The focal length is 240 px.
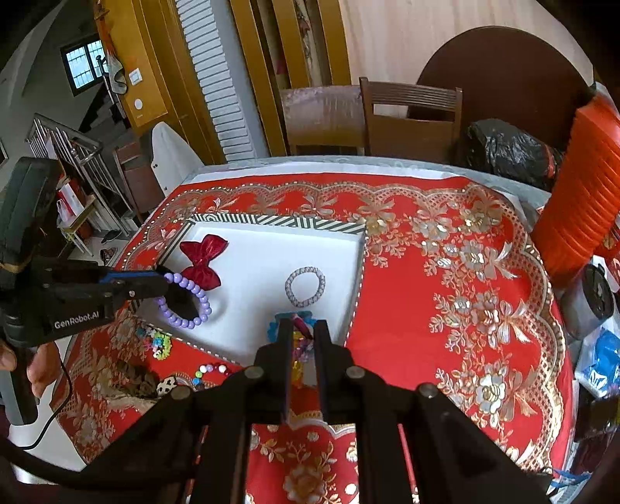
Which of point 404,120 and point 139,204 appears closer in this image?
point 404,120

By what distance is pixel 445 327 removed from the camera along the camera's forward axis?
0.813 feet

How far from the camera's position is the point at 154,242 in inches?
18.27

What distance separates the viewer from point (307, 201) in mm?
449

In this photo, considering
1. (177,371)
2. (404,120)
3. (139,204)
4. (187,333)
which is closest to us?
(177,371)

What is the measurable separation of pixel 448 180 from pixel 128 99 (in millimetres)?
1509

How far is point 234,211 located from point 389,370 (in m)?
0.405

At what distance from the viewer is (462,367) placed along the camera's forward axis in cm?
21.1

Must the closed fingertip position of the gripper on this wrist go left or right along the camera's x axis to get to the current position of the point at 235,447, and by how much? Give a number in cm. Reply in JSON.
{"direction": "left", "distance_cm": 1.8}

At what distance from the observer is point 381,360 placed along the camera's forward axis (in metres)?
0.242

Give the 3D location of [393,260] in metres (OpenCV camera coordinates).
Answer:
(0.136, -0.007, 0.327)

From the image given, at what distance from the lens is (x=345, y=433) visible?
0.197 metres

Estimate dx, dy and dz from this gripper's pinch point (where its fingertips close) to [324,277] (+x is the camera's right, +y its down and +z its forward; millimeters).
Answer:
(33, -20, 196)

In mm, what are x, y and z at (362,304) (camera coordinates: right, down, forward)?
(81, 50, 292)

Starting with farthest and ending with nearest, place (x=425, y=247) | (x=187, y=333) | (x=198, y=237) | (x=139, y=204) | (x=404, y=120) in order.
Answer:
(x=139, y=204) → (x=404, y=120) → (x=198, y=237) → (x=425, y=247) → (x=187, y=333)

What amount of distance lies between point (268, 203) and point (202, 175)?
0.321 meters

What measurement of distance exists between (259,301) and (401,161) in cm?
47.2

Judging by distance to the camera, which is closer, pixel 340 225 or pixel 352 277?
pixel 352 277

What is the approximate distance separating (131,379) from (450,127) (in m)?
1.115

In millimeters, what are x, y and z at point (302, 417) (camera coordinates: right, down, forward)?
(3, 163, 216)

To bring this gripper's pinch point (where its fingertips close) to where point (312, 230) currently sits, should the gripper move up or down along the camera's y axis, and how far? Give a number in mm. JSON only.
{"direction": "up", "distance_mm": 91}

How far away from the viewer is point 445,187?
1.354 ft

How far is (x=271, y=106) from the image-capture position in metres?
0.898

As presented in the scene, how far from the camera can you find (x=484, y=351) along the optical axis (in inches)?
8.38

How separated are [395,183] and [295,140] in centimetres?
67.2

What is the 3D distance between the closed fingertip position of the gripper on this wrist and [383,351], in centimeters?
16.5

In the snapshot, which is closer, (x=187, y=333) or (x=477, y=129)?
(x=187, y=333)
